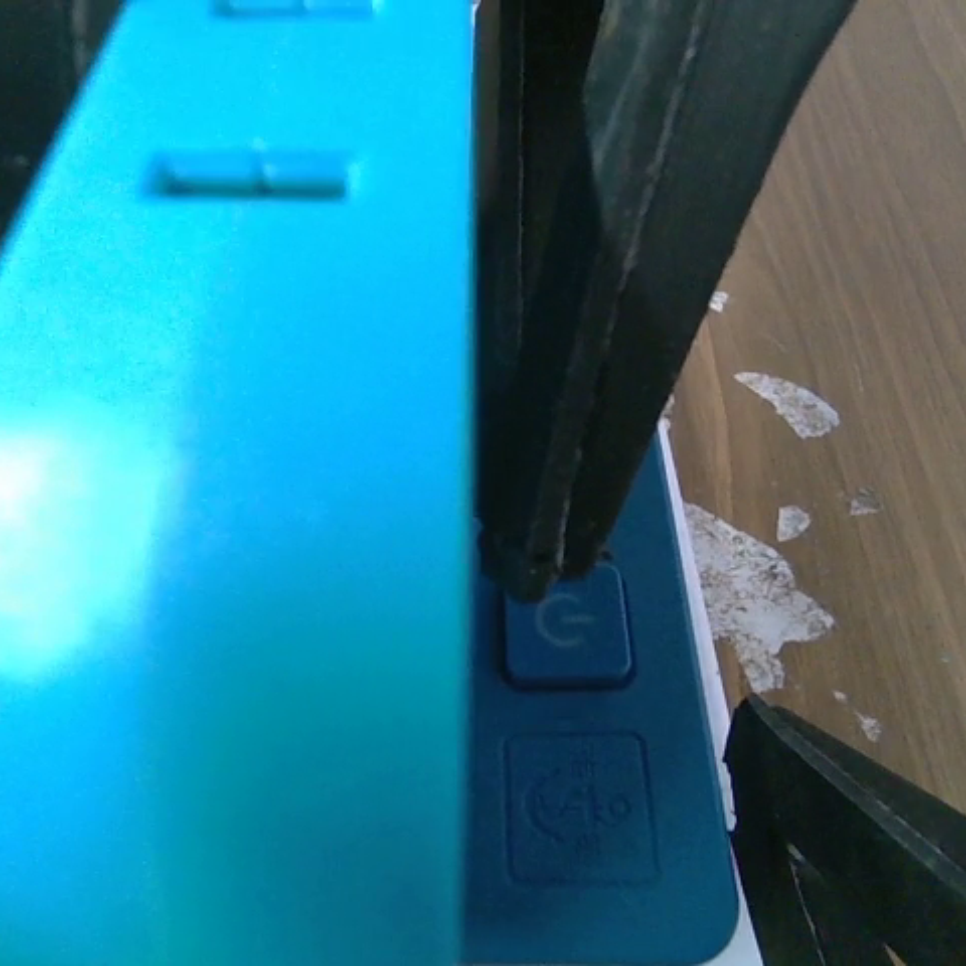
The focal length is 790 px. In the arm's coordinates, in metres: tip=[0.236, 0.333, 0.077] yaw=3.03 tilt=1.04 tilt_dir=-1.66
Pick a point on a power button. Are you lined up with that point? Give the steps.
Power button: at (570, 638)
Where the gripper would land, going straight down: (445, 845)
Error right in the picture ≈ 0.015 m
Error up in the picture ≈ 0.005 m
Picture right, in the arm's axes = (cos(yaw), sin(yaw)) = (cos(3.03), sin(3.03)) = (-0.994, 0.111)
Picture up, in the arm's axes = (-sin(yaw), cos(yaw)) = (-0.111, -0.994)
Move = error right × picture right + error up × picture up = 0.015 × (-0.994, 0.111) + 0.005 × (-0.111, -0.994) = (-0.015, -0.003) m
Target = tip + move = (0.236, 0.333) + (-0.015, -0.003) = (0.221, 0.330) m
Length of the move = √((-0.015)² + (-0.003)²) = 0.015 m
Lined up (within 0.02 m)? 0.015 < 0.02, so yes
